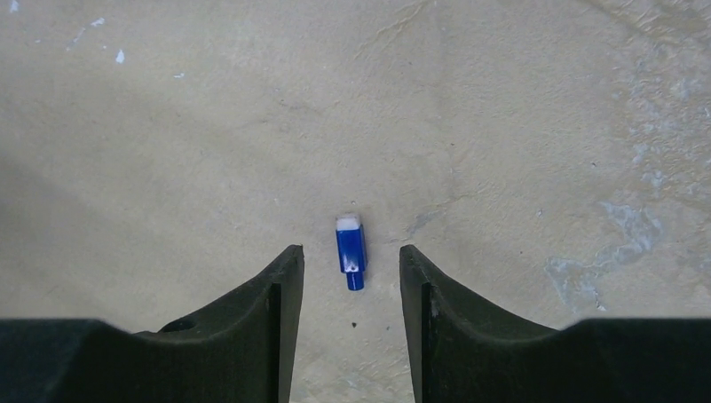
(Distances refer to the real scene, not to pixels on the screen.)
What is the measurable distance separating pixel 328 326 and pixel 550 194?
0.14 metres

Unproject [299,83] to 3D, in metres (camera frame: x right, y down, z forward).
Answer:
(-0.029, -0.060, 0.197)

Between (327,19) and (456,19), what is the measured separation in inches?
2.42

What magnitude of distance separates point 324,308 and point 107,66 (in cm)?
18.3

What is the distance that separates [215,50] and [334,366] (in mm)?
187

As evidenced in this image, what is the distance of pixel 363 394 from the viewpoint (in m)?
0.22

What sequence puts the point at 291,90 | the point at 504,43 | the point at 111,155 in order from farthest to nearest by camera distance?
1. the point at 111,155
2. the point at 291,90
3. the point at 504,43

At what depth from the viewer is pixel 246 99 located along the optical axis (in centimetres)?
20.3

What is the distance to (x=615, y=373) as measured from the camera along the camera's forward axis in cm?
3.1

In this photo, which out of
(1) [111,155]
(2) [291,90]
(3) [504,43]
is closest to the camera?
(3) [504,43]

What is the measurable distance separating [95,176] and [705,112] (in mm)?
316

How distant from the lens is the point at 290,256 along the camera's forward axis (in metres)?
0.13

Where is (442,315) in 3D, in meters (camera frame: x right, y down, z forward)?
(0.018, 0.024, 0.079)

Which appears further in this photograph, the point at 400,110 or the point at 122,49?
the point at 122,49

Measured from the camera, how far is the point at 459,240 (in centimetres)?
19.6

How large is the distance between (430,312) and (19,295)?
30.0 centimetres

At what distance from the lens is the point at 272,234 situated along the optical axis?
21.4 cm

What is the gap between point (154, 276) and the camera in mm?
233

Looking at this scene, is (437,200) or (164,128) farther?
(164,128)

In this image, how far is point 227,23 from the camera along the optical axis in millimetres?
198

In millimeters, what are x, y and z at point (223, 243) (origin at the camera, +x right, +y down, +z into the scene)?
(-76, 24, 220)

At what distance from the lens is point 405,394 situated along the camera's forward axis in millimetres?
215

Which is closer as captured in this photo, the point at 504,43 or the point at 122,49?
the point at 504,43
